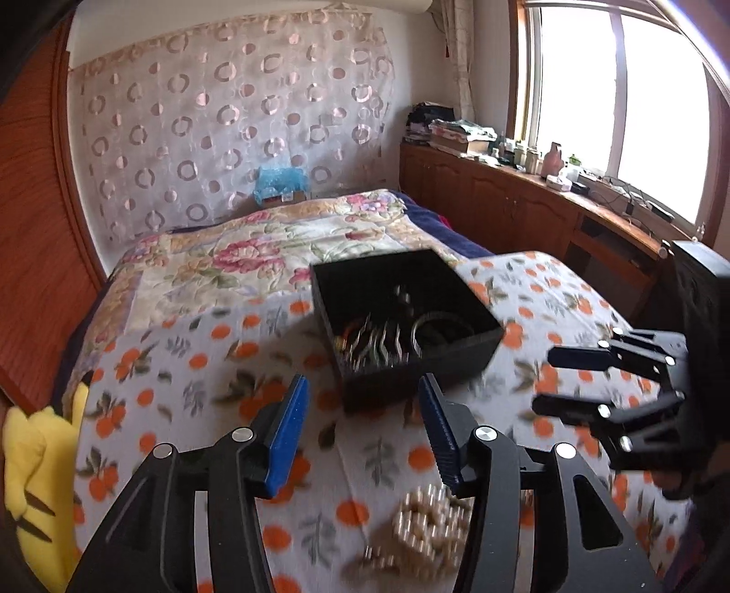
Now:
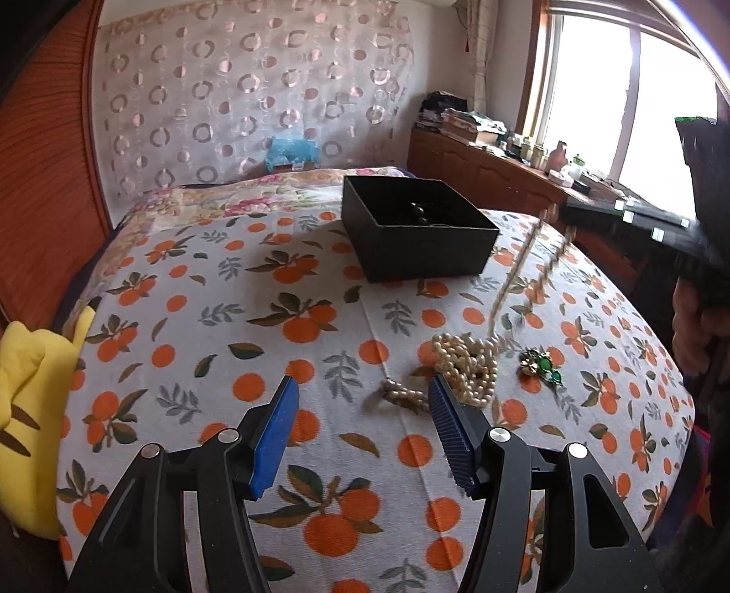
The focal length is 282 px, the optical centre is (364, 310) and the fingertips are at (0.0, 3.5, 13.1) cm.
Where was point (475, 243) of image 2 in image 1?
[474, 353]
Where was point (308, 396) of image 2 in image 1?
[287, 562]
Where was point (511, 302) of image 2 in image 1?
[518, 408]
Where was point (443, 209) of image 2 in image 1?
[435, 284]
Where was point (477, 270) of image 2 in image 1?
[478, 372]
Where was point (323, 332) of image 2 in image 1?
[296, 491]
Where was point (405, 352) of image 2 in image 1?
[386, 510]
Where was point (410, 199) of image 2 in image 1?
[395, 280]
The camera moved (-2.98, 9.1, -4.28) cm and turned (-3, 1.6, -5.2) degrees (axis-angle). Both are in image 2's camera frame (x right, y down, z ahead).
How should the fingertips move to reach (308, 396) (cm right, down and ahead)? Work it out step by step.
Match in image 1: (287, 562)
Lens distortion: too large to triangulate
Estimated depth ≈ 16.4 cm
Right of the camera ≈ -3.4 cm
Down from the camera ≈ 5.2 cm
Offset = (right, down, depth) − fingertips = (-3.4, 5.2, 16.4) − (0.0, 3.5, 13.1) = (-3.4, 1.7, 3.3) cm
Between the fingers? no
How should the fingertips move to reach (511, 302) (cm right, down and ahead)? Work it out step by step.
Match in image 1: (518, 408)
Lens distortion: too large to triangulate
Estimated depth ≈ 25.2 cm
Right of the camera ≈ 14.6 cm
Down from the camera ≈ -0.8 cm
Offset = (right, down, depth) − fingertips = (14.6, -0.8, 25.2) − (0.0, 3.5, 13.1) = (14.6, -4.3, 12.1) cm
Between the fingers? no
